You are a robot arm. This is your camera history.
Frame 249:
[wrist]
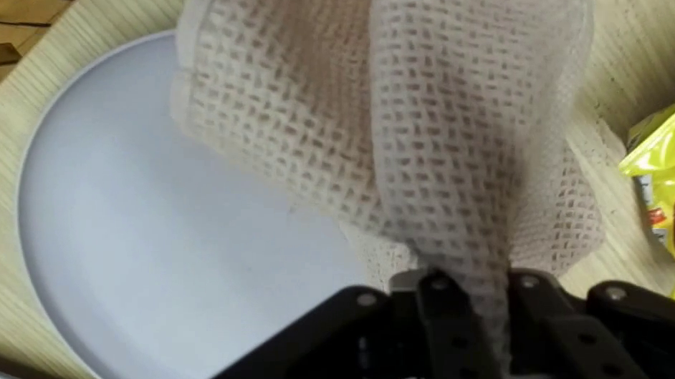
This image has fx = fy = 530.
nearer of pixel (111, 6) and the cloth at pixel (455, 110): the cloth at pixel (455, 110)
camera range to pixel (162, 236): 317 millimeters
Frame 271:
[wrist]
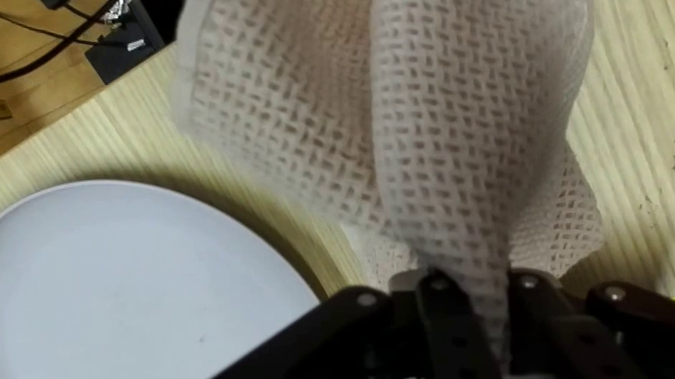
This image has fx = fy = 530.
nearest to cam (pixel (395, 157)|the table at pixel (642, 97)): pixel (395, 157)
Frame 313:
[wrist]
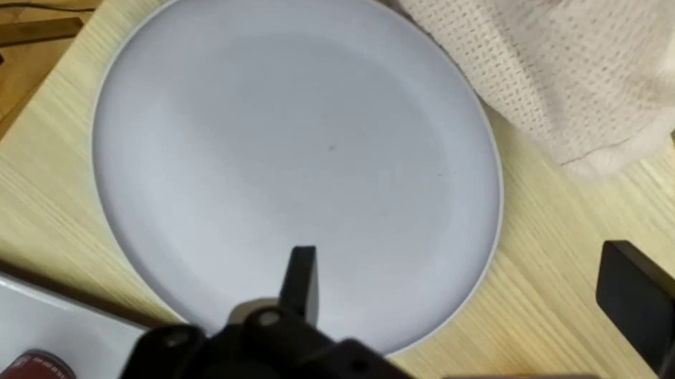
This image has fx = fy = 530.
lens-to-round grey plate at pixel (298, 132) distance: 324 millimeters
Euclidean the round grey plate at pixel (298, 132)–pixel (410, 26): 94 millimeters
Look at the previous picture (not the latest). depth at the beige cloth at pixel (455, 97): 145 millimeters
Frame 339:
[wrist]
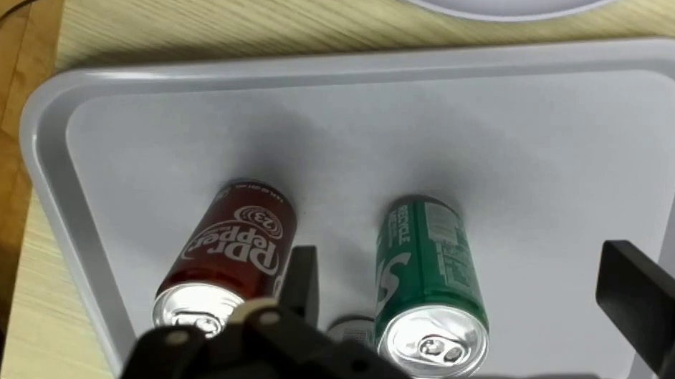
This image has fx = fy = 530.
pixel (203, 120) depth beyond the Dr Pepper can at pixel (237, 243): 48 millimeters
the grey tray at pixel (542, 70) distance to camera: 281 millimeters
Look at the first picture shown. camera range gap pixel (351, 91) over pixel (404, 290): 28 millimeters
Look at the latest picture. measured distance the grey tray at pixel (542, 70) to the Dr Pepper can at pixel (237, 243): 186 millimeters
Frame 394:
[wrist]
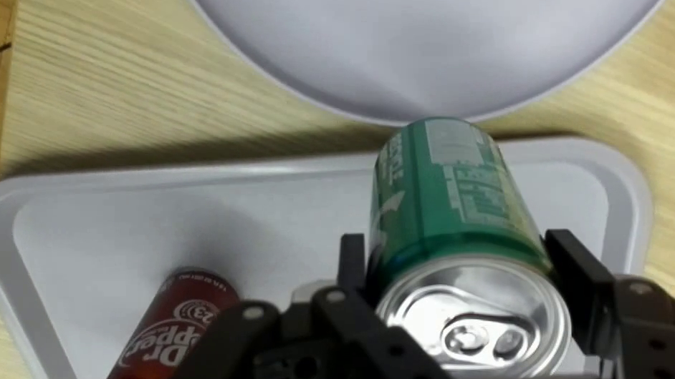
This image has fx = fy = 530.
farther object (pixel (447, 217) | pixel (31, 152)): pixel (31, 152)
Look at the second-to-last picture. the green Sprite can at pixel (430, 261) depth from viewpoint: 260 millimeters
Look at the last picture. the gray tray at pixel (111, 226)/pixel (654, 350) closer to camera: pixel (654, 350)
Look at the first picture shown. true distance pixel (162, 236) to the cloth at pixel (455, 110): 224 millimeters
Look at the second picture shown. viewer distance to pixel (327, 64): 158 millimeters
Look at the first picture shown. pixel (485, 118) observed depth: 149 millimeters
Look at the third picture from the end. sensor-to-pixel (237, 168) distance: 341 millimeters
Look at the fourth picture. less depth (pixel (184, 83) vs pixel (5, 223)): pixel (184, 83)
